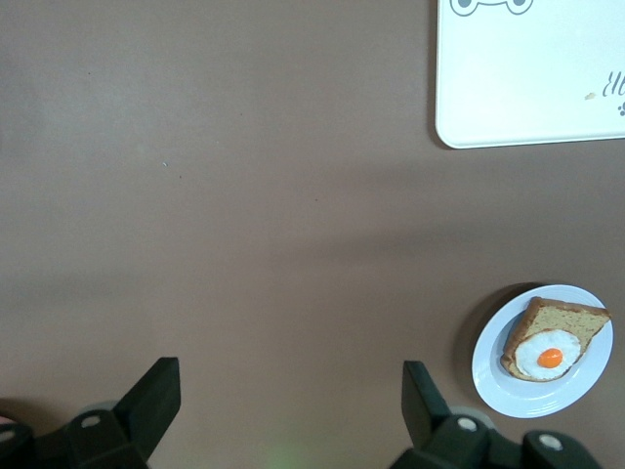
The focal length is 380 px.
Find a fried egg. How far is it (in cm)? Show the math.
Location: (545, 356)
Edges: (515, 354), (579, 354)
Span in pixels = 579 - 515 = 64 px
Actual span ~ 9.6 cm
Depth = focal length * actual span / span in pixels = 380 * 9.6 / 64 = 57.0 cm
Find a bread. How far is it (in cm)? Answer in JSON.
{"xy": [545, 315], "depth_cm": 51.7}
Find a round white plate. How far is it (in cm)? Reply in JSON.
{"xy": [515, 398], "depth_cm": 57.4}
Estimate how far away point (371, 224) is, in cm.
50.6
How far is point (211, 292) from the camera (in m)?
0.505
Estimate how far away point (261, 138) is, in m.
0.462
